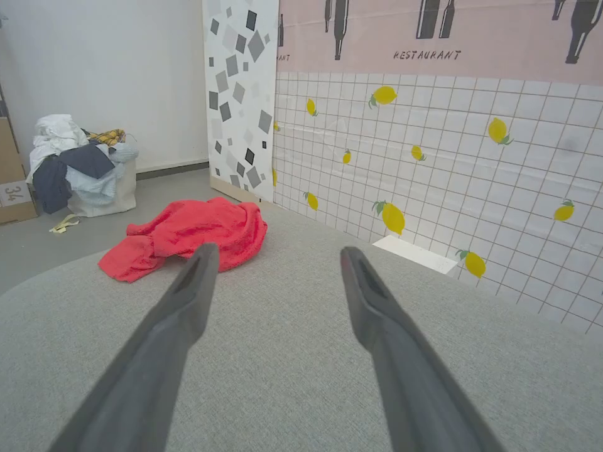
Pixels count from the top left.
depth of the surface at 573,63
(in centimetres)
66.4 cm.
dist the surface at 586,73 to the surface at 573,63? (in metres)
0.032 m.
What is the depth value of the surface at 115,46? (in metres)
1.514 m.
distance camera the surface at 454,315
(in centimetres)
36.2 cm.
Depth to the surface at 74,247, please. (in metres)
1.152 m.
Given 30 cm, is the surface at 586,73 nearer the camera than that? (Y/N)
N.
